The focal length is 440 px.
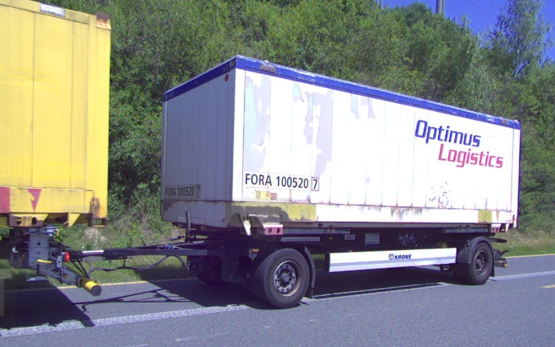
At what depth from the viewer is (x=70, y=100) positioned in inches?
190

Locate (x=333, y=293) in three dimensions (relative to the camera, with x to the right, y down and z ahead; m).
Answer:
(0.89, 1.87, 7.19)

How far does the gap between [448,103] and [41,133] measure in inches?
288

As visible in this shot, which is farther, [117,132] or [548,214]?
[548,214]

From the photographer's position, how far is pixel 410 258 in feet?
28.0

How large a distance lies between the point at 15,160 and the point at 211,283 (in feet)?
14.6

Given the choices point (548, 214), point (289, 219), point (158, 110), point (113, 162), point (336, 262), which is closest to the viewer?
point (113, 162)

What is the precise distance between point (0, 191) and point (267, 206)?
12.7 feet

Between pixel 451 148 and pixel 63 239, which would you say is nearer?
pixel 63 239

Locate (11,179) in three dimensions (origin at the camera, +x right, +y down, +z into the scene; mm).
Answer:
(-2802, 51, 4412)

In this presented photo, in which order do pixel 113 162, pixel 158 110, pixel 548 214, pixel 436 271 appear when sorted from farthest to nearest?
pixel 548 214 → pixel 436 271 → pixel 158 110 → pixel 113 162

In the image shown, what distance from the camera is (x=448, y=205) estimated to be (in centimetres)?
901

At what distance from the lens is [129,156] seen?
5272 mm

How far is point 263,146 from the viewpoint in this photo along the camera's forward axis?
23.8 ft

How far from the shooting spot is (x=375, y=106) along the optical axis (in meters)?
7.80

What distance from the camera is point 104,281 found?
506cm

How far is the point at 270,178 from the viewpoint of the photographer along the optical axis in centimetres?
711

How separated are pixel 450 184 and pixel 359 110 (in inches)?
108

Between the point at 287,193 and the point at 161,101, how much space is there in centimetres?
231

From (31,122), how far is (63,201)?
34.4 inches

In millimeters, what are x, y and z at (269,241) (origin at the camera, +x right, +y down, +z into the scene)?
(-149, 1138, 7674)

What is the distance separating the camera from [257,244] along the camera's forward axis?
798 centimetres
